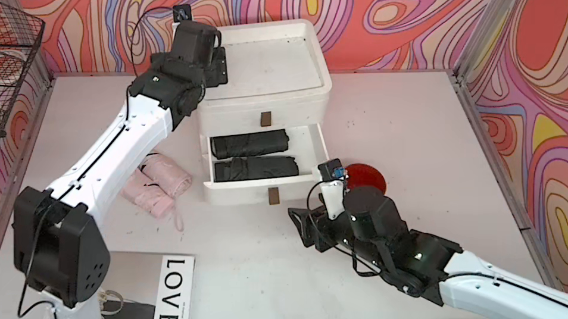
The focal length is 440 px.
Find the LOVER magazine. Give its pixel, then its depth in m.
(148, 302), 0.802 m
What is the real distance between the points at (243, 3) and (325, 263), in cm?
64.6
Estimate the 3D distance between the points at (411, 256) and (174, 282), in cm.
44.4
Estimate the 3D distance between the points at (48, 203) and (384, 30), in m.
0.967
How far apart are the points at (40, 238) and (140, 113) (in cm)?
18.9
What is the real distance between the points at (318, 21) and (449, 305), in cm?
76.7
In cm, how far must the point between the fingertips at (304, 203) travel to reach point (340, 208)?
10.4
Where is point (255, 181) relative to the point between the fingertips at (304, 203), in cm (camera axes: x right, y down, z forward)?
-9.0, -3.7, 3.7
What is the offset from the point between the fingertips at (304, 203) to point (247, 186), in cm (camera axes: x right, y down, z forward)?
-10.5, -2.7, 3.2
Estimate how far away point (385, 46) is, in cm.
120.5
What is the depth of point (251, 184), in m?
0.844
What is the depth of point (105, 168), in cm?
51.3
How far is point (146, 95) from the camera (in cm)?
59.0
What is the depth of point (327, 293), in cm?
85.6
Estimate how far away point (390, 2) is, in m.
1.100
